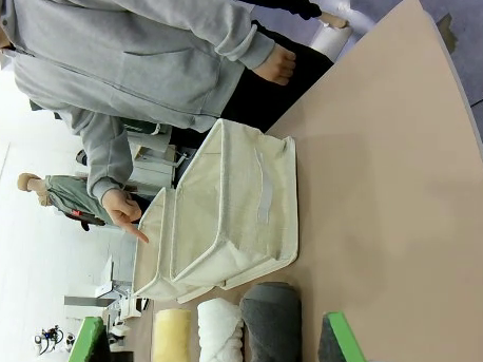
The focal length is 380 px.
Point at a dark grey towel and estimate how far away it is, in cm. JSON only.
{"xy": [270, 306], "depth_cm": 50.8}
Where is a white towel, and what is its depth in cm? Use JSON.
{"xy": [221, 359], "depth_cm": 61.8}
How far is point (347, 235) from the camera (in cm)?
47.1
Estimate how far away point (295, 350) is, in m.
0.50
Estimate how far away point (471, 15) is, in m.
1.12
